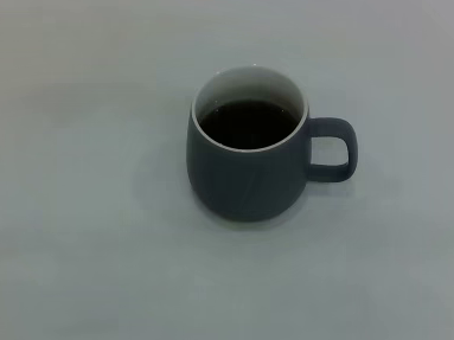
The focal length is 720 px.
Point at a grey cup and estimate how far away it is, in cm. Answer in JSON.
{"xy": [250, 160], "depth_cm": 48.9}
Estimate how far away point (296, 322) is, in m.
0.512
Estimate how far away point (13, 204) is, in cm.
56.8
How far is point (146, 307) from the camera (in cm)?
52.2
